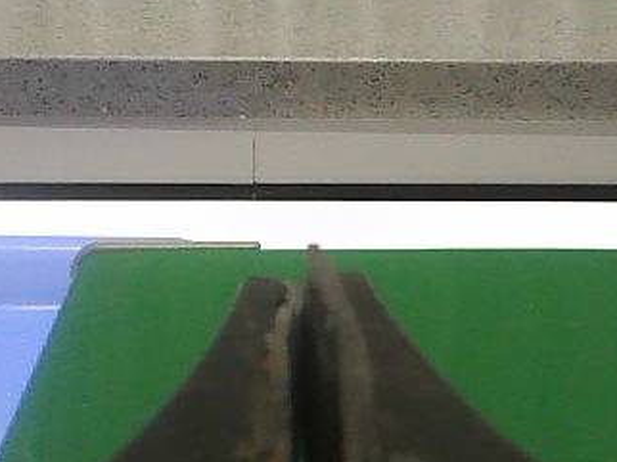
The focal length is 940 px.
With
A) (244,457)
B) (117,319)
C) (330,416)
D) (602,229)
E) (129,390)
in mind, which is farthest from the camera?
(602,229)

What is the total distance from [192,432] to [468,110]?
0.51 meters

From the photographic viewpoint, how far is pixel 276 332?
0.339ft

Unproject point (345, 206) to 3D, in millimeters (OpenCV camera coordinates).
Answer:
(23, -15, 585)

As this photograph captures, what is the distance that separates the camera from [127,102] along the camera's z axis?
0.57 metres

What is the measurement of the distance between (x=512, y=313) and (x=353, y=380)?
286 mm

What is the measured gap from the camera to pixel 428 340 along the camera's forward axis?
1.189 feet

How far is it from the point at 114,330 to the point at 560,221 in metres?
0.30

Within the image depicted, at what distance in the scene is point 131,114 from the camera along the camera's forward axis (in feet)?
1.89

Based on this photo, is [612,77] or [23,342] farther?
[612,77]

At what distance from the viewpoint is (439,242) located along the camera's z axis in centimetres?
54.6

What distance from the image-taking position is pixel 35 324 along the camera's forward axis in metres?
0.47

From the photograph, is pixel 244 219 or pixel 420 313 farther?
pixel 244 219

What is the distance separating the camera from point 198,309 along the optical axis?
371 mm

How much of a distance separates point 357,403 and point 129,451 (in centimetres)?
2.1

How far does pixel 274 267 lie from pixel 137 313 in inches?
2.49

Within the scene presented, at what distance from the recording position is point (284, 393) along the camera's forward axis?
9.3 centimetres

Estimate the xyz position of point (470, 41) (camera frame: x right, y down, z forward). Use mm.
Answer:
(103, -120, 589)

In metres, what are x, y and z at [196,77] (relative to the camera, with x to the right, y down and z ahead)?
(-0.068, -0.093, 0.563)

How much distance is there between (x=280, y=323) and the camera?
0.11 metres

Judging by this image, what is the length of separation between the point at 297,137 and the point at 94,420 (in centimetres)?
30.3

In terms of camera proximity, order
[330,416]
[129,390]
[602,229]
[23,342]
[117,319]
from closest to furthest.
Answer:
[330,416]
[129,390]
[117,319]
[23,342]
[602,229]

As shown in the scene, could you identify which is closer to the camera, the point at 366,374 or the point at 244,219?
the point at 366,374
